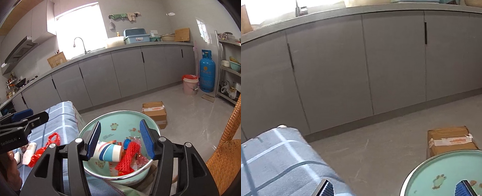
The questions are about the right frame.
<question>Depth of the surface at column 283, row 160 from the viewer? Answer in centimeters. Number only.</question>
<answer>34.8</answer>
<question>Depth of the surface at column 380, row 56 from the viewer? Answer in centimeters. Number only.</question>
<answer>118.0</answer>
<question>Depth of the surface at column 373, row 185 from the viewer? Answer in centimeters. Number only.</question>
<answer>88.1</answer>
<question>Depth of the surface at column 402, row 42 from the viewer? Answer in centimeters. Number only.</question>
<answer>118.2</answer>
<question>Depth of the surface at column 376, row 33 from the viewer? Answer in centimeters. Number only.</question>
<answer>112.1</answer>
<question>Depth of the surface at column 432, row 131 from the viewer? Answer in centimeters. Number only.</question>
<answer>89.2</answer>
